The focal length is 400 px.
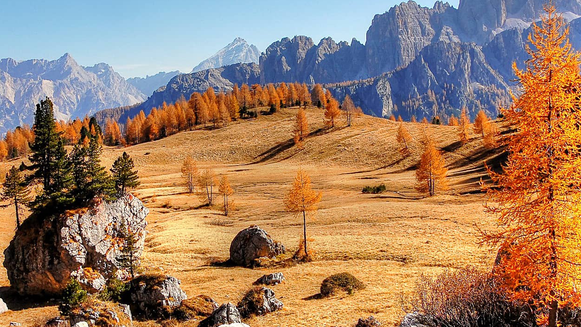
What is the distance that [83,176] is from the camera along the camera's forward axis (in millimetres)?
37789

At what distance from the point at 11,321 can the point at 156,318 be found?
406 inches

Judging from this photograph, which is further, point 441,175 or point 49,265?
point 441,175

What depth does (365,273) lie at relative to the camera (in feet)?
129

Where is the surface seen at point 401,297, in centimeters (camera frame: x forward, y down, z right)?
(3043, 995, 807)

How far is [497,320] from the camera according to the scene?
2127 cm

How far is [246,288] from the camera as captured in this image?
38.0m

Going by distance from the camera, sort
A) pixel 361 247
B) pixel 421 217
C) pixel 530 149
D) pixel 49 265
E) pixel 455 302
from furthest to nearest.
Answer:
1. pixel 421 217
2. pixel 361 247
3. pixel 49 265
4. pixel 455 302
5. pixel 530 149

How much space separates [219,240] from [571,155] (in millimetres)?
49307

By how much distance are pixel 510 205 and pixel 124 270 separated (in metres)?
32.8

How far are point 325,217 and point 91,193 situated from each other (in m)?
41.5

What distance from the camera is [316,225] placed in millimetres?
65361

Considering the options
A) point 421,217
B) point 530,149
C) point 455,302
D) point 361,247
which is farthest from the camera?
point 421,217

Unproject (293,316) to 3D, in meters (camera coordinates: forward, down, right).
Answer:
(29.51, 11.31, 0.15)

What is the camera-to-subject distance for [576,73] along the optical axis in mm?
17355

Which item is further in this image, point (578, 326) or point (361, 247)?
point (361, 247)

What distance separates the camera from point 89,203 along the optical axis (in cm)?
3642

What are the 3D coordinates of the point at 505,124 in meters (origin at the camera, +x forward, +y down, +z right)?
(18.70, -1.65, 9.26)

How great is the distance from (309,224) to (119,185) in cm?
3305

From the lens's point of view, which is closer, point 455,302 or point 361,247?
point 455,302

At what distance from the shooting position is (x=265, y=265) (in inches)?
1843

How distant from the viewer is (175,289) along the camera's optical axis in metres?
31.5

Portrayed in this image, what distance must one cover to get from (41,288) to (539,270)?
36.5 m
